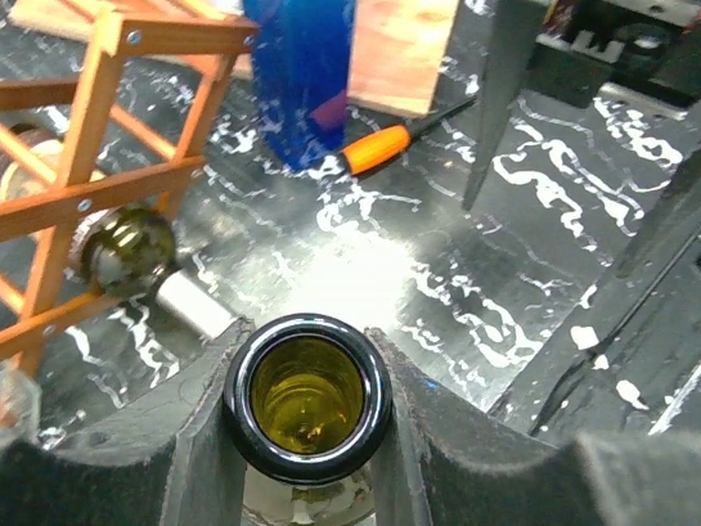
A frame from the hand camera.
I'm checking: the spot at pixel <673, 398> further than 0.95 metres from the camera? no
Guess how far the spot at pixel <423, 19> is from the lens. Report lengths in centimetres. 56.0 centimetres
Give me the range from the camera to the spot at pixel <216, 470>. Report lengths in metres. 0.093 metres
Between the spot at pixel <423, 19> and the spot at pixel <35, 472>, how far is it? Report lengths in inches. 23.2 inches
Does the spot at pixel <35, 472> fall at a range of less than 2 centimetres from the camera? no
